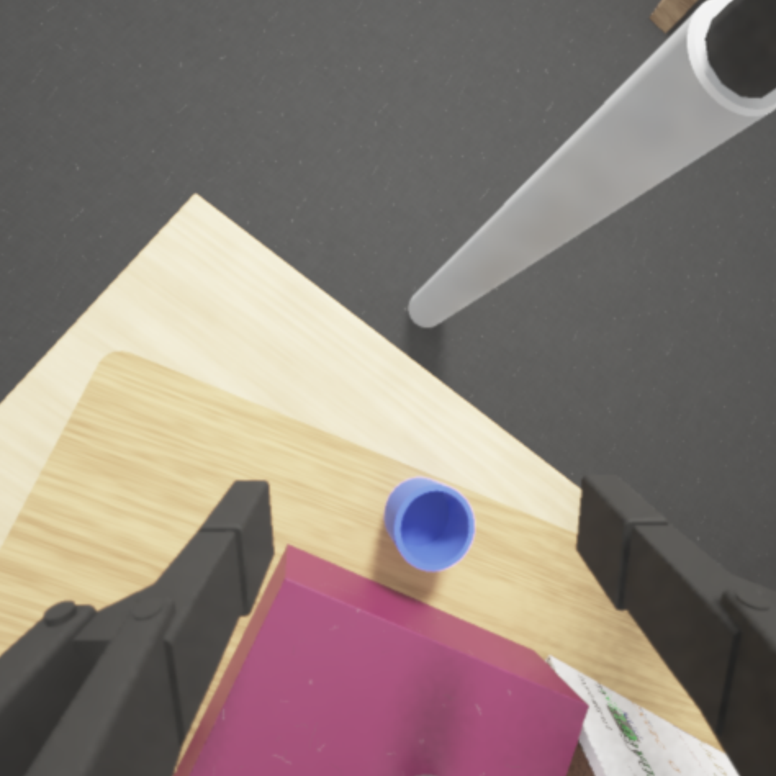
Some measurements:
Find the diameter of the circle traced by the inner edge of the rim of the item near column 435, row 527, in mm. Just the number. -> 36
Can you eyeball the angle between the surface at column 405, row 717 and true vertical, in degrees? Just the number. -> 90
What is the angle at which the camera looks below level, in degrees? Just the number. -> 78
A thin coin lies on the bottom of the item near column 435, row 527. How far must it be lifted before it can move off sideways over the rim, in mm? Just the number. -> 29
